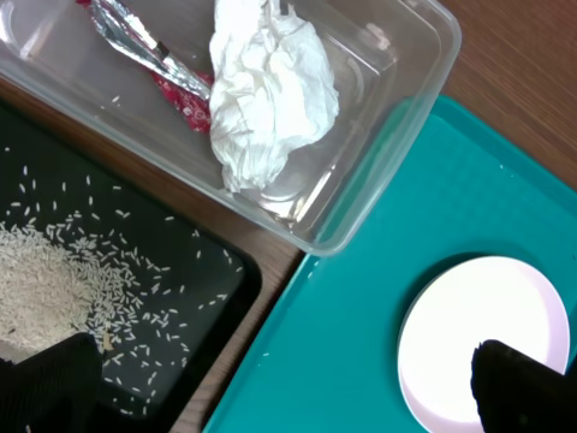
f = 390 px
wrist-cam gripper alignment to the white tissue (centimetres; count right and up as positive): -1.0, 2.6
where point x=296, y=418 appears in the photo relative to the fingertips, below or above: below
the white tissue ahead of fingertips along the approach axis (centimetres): 23.3
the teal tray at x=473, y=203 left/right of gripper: right
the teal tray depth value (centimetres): 38.5
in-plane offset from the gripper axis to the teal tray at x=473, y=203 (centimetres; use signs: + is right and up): 18.2, -8.4
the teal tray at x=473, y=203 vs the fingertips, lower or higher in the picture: higher
